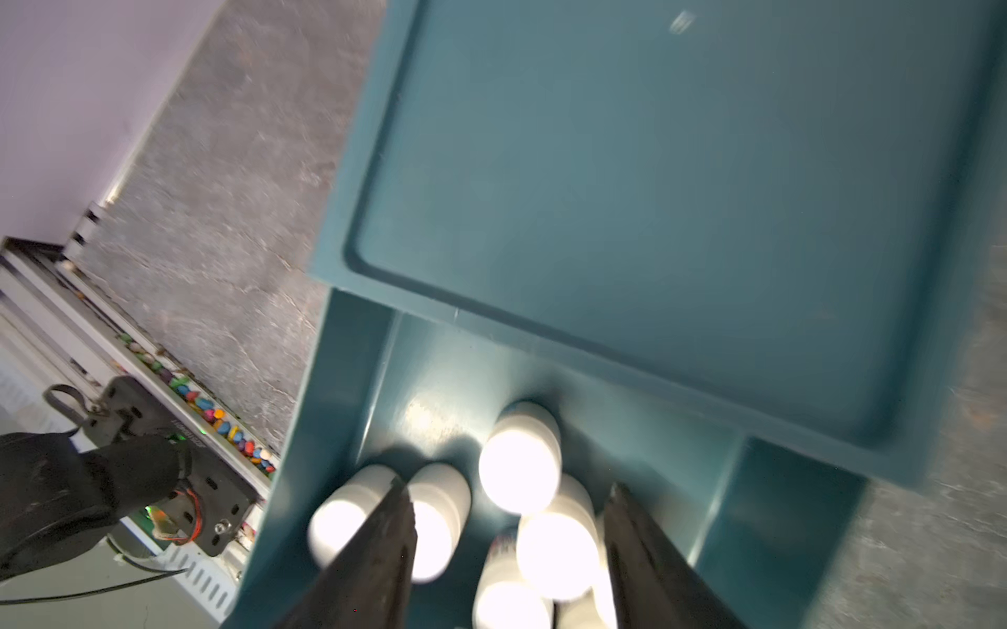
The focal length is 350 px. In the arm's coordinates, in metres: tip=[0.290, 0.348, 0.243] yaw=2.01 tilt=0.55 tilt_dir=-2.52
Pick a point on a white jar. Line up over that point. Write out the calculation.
White jar: at (519, 457)
Where the gripper would land: (518, 451)
Gap right in the picture ≈ 0.001 m
Gap up in the picture ≈ -0.003 m
Picture right, in the arm's axes = (cos(yaw), sin(yaw)) = (cos(2.01), sin(2.01)) = (-0.425, 0.905)
Picture up, in the arm's axes = (-sin(yaw), cos(yaw)) = (-0.905, -0.425)
Move = gap right · picture right + gap up · picture up = 0.001 · (-0.425, 0.905) + (-0.003) · (-0.905, -0.425) = (0.002, 0.002) m
Goal = tip + move = (0.290, 0.348) + (0.002, 0.002) = (0.292, 0.350) m
Distance to move = √(0.002² + 0.002²) = 0.003 m
Lined up to begin with (within 0.02 m)? 0.003 < 0.02, so yes
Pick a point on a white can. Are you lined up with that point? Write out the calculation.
White can: at (438, 488)
Where the gripper would land: (518, 451)
Gap right in the picture ≈ -0.037 m
Gap up in the picture ≈ -0.022 m
Picture right, in the arm's axes = (cos(yaw), sin(yaw)) = (cos(2.01), sin(2.01)) = (-0.425, 0.905)
Picture up, in the arm's axes = (-sin(yaw), cos(yaw)) = (-0.905, -0.425)
Move = gap right · picture right + gap up · picture up = -0.037 · (-0.425, 0.905) + (-0.022) · (-0.905, -0.425) = (0.036, -0.024) m
Goal = tip + move = (0.290, 0.348) + (0.036, -0.024) = (0.326, 0.324) m
Distance to move = √(0.036² + (-0.024)²) = 0.043 m
Lined up (within 0.02 m)? 0.043 ≥ 0.02, so no
